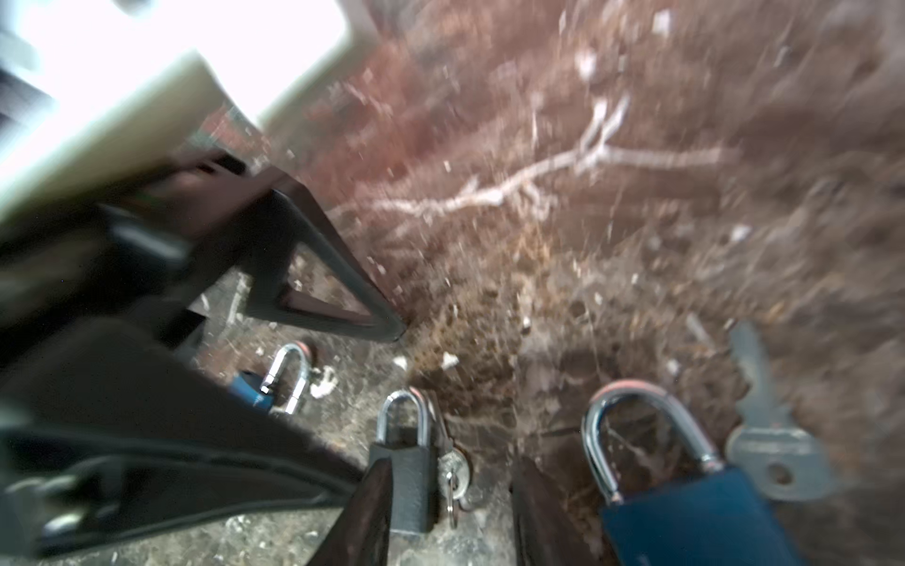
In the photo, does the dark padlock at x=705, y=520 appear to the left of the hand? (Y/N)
N

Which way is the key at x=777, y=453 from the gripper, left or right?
right

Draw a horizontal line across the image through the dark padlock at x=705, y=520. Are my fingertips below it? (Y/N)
N

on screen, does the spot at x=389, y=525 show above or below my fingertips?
below

